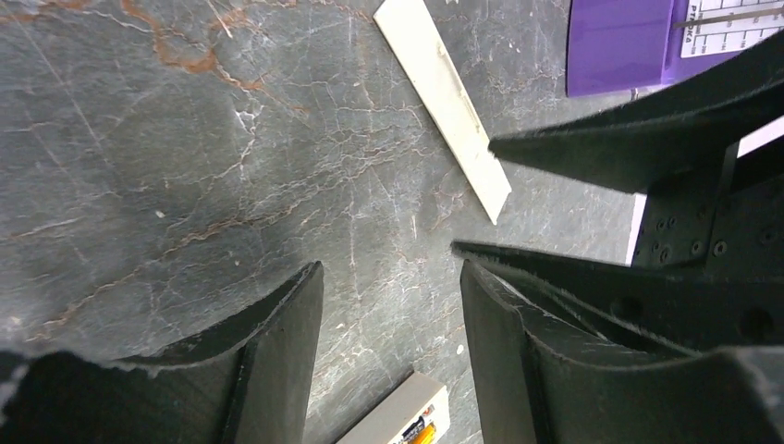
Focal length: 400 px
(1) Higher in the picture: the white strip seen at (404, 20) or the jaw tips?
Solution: The white strip seen at (404, 20)
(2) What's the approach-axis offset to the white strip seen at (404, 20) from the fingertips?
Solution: Around 9.9 centimeters
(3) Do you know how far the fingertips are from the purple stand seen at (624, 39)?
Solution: Around 26.6 centimeters
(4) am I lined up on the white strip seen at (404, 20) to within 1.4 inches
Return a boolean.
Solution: False
